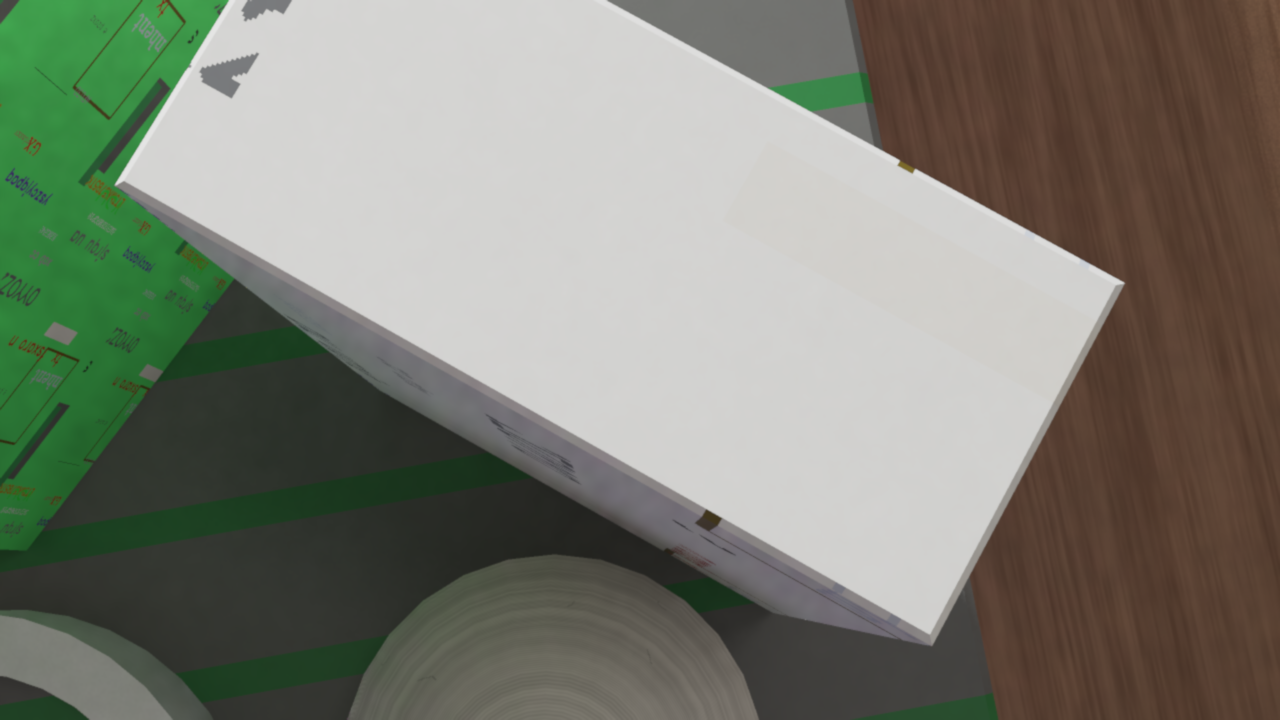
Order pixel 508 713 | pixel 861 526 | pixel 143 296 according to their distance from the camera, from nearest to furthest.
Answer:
pixel 861 526 < pixel 508 713 < pixel 143 296

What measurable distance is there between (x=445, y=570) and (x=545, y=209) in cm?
17.6

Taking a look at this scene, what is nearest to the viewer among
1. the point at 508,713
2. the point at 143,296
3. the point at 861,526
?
the point at 861,526

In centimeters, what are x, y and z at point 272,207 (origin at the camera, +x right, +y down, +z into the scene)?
(-3.5, -1.4, 15.7)

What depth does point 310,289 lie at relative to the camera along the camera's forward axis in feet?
0.513

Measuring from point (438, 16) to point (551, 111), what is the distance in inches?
0.57

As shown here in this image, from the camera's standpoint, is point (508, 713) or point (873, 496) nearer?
point (873, 496)

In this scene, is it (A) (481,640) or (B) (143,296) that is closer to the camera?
(A) (481,640)

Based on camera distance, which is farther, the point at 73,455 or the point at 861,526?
the point at 73,455

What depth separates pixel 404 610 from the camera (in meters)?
0.321

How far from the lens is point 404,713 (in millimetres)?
258

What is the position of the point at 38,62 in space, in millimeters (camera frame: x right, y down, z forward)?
(-75, -37, 209)

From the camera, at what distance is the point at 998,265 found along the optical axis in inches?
6.18

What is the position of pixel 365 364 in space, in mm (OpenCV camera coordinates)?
(-40, 1, 242)

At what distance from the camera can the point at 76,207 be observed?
0.245 meters

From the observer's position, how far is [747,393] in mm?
155

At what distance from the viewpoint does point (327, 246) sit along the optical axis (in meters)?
0.157

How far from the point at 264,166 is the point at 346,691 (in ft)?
0.597

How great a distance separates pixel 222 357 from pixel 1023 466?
0.686ft

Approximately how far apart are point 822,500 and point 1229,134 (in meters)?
1.092

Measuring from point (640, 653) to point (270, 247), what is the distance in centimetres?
12.3

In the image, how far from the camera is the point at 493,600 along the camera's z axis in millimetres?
266

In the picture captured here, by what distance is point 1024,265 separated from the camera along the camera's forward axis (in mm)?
157
